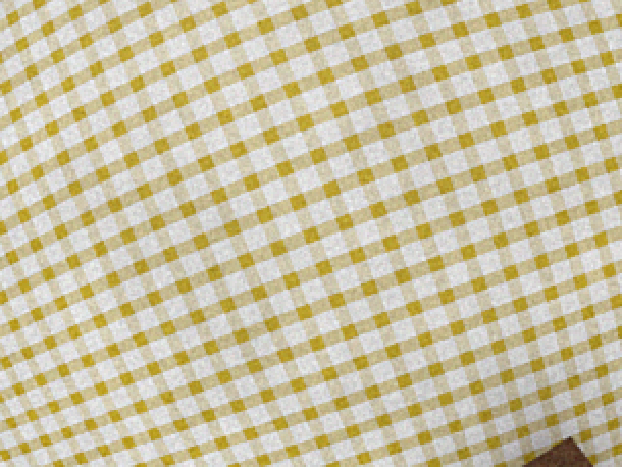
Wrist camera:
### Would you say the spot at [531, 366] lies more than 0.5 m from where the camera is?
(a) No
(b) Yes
a

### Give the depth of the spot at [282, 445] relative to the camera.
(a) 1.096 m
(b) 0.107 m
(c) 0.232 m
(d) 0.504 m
c

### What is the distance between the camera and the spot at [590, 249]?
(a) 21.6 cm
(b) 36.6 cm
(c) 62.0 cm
a

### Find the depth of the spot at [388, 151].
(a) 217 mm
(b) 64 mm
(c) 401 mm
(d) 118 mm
a

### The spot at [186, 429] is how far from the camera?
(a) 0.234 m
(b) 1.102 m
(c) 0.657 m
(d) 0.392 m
a

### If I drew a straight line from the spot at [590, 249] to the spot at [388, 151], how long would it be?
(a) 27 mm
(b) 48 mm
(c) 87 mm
c

